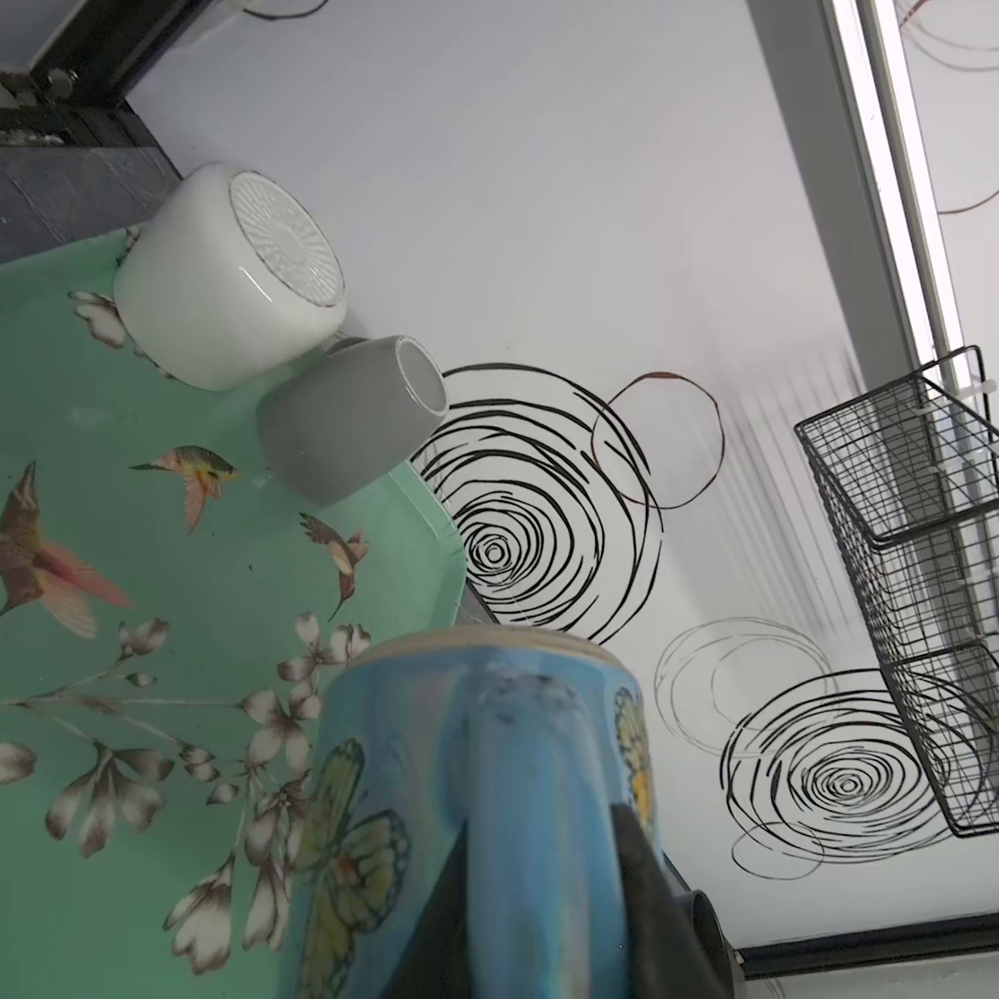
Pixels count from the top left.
Suppose a haze effect is added that grows stronger toward the bottom of the picture; which of the grey mug at pixel (345, 421) or the blue butterfly mug at pixel (478, 778) looks hazier? The blue butterfly mug.
If the robot shifts sideways to the camera's right, does it go away from or toward the grey mug at pixel (345, 421)? Away from.
